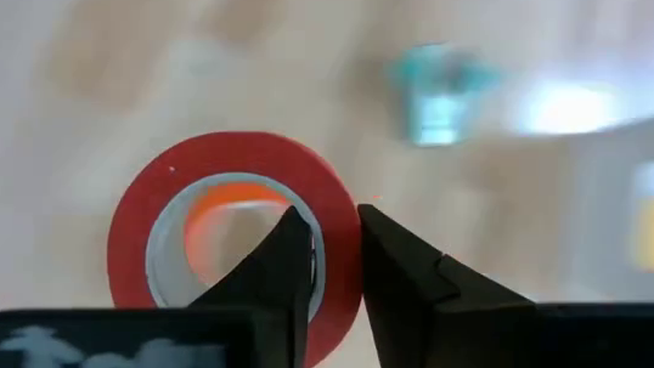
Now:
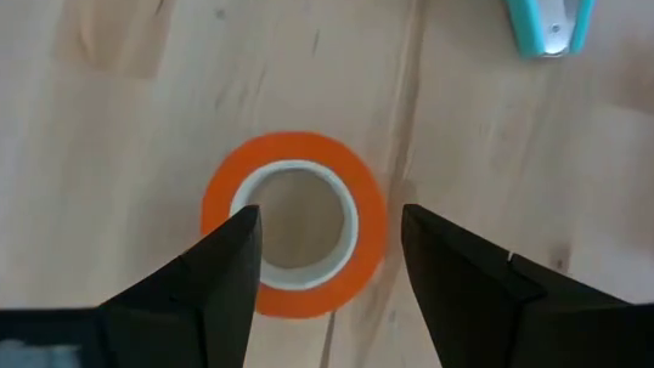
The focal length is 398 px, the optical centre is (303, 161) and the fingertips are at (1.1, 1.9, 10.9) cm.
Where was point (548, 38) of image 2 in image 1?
[426, 134]
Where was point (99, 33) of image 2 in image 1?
[87, 60]
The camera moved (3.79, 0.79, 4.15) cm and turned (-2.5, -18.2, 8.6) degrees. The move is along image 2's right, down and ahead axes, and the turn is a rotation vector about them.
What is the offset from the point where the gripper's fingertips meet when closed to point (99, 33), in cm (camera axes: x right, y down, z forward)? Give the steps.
Same point in image 1: (87, 60)
Lens distortion: small
Corrected for the turn = (87, 60) rotated by (2.5, 18.2, -8.6) degrees = (217, 75)
Disparity in x = 217 - 99 = 118 px
Pixels from centre = 217 - 303 = -86 px
Depth = (focal length * move right - pixels from centre * move ahead) / disparity = (398 * 3.79 - (-86) * 4.15) / 118 = (1508.42 - (-356.9)) / 118 = 1865.32 / 118 = 15.8 cm
Right of the camera = (x - centre x) * depth / focal length = (99 - 303) * 15.8 / 398 = -8.1 cm
Down from the camera = (y - centre y) * depth / focal length = (33 - 161) * 15.8 / 398 = -5.1 cm
From the fingertips = (right, down, depth) - fingertips = (-8.1, -5.1, 15.8) - (1.1, 1.9, 10.9) = (-9.2, -7.0, 4.9) cm
Is that point where the fingertips would close? no
